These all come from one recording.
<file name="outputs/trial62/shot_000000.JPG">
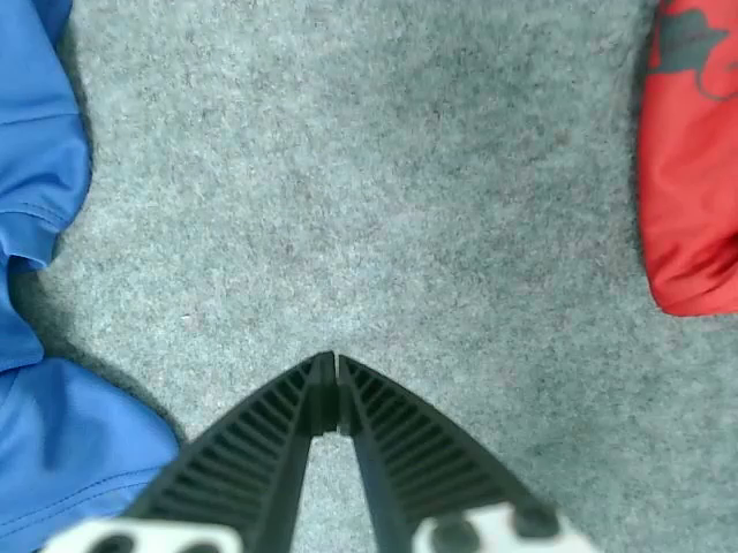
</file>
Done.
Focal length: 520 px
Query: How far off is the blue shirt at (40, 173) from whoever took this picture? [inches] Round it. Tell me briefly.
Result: 9 inches from the camera.
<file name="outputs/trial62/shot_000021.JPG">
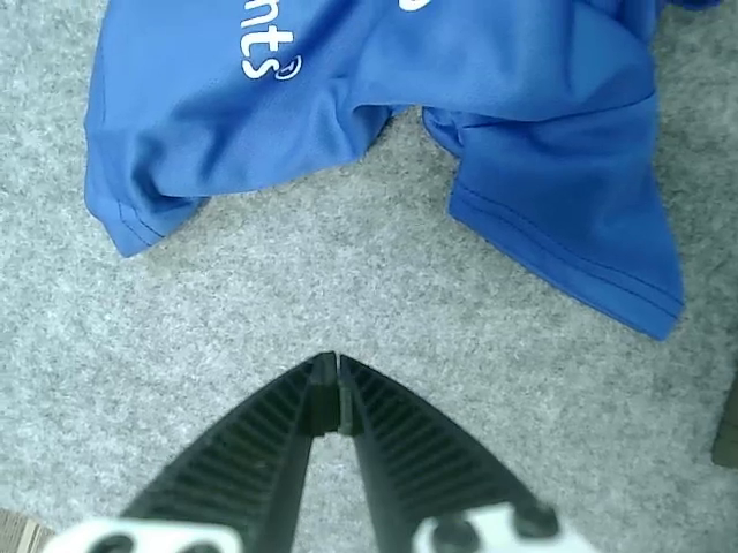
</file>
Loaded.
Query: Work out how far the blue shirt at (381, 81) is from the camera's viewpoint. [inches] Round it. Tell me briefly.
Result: 7 inches.
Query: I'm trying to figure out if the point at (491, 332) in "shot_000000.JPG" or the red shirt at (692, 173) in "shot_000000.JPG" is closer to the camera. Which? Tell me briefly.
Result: It's the red shirt at (692, 173) in "shot_000000.JPG".
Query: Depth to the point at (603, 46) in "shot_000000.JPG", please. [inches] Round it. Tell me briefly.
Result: It's about 9 inches away.
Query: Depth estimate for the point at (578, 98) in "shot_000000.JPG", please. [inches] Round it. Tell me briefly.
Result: Maybe 9 inches.
